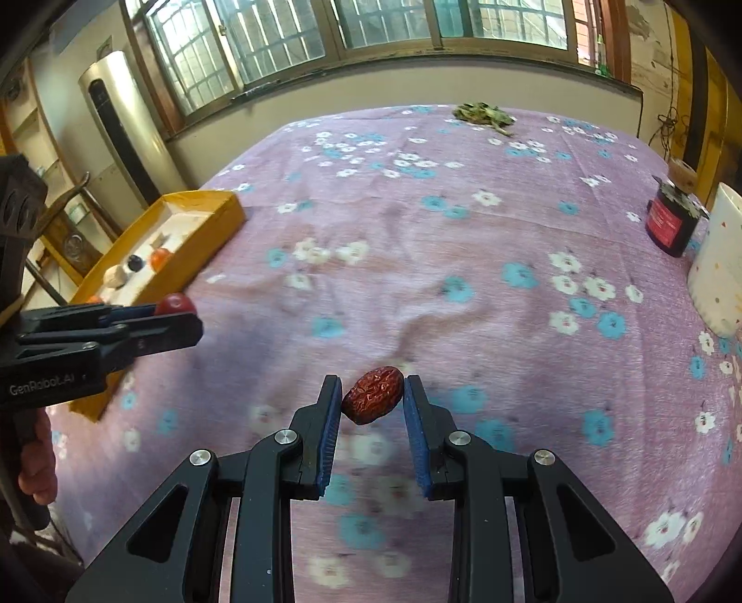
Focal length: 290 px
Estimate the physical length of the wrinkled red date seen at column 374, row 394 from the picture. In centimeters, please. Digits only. 3.0
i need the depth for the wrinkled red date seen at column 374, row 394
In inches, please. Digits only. 4.5
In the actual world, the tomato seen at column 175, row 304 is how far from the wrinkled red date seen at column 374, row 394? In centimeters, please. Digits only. 11.8
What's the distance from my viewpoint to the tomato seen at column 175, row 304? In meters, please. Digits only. 0.134
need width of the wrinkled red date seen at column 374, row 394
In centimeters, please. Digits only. 2.0
